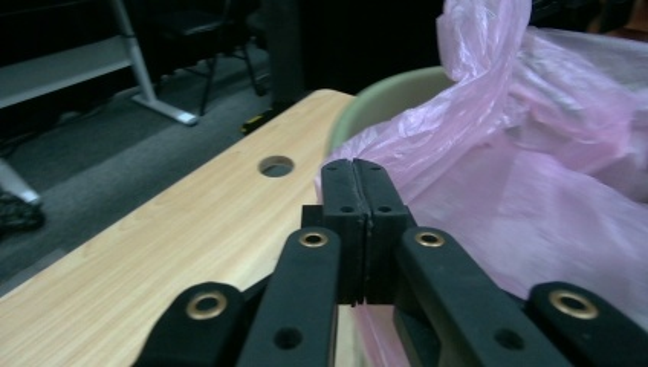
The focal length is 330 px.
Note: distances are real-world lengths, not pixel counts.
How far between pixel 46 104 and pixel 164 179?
2.753ft

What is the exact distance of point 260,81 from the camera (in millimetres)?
2123

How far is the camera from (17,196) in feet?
3.94

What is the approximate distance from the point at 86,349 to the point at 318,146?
0.35m

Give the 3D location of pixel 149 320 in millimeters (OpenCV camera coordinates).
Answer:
(-154, 120, 289)

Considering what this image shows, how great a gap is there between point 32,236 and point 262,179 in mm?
1216

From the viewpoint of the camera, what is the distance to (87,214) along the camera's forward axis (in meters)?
1.25

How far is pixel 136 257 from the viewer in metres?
0.34

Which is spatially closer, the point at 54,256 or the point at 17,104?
the point at 54,256

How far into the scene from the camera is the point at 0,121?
4.989ft

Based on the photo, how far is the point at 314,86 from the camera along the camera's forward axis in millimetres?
1621

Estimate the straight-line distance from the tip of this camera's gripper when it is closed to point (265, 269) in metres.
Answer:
0.24

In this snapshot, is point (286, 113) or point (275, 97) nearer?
point (286, 113)

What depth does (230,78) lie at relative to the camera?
220.2cm

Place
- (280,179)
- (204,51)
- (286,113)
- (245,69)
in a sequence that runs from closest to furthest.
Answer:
(280,179) < (286,113) < (204,51) < (245,69)

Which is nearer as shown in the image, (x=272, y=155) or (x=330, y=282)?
(x=330, y=282)

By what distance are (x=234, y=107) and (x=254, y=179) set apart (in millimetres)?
1595

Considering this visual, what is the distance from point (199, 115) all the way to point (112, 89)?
22.35 inches

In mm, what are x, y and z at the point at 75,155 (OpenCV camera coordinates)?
(-1158, -133, 1532)

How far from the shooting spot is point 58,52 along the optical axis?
1508 mm

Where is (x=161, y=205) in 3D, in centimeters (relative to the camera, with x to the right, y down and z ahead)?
(-19.6, 2.6, 39.7)

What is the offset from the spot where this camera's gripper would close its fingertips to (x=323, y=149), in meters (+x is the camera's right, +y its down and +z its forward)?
(-0.011, -0.059, 0.379)

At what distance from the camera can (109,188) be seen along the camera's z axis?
4.483ft

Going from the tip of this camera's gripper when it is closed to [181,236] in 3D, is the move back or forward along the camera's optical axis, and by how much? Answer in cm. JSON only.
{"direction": "forward", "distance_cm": 24.7}

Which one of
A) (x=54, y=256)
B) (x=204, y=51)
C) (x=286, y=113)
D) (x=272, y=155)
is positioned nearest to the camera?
(x=272, y=155)

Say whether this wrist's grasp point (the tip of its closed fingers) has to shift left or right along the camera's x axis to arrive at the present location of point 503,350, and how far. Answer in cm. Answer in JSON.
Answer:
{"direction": "right", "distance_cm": 1.7}
